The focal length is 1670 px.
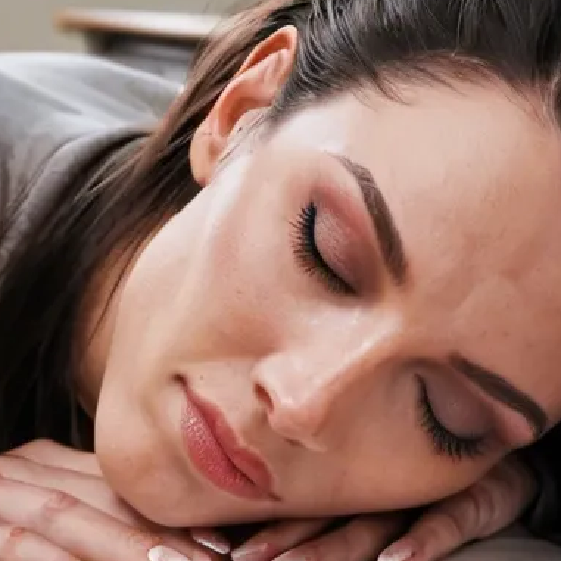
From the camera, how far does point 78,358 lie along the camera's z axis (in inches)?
47.5

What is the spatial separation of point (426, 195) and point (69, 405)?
16.4 inches

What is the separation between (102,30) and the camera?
376 centimetres

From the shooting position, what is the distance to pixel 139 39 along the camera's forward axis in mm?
3669

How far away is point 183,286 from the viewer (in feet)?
3.24

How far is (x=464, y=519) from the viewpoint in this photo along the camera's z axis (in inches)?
42.6

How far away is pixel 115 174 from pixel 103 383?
243 millimetres

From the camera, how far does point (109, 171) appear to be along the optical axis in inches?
49.0

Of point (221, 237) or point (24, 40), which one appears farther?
point (24, 40)

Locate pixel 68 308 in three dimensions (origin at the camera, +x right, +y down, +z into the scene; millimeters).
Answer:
(-151, 20, 1202)

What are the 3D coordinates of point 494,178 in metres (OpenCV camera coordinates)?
(0.12, -0.06, 0.93)

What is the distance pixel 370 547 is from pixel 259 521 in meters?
0.07

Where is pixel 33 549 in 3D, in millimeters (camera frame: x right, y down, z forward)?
(-135, 148, 923)

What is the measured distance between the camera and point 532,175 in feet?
3.08

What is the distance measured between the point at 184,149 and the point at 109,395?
255 mm

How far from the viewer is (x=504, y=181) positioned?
3.04 ft

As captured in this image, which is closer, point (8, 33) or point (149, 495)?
point (149, 495)

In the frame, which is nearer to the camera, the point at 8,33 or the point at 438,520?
the point at 438,520

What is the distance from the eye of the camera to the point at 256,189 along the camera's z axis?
100cm

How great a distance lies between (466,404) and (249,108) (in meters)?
0.28

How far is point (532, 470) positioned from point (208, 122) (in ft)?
1.13
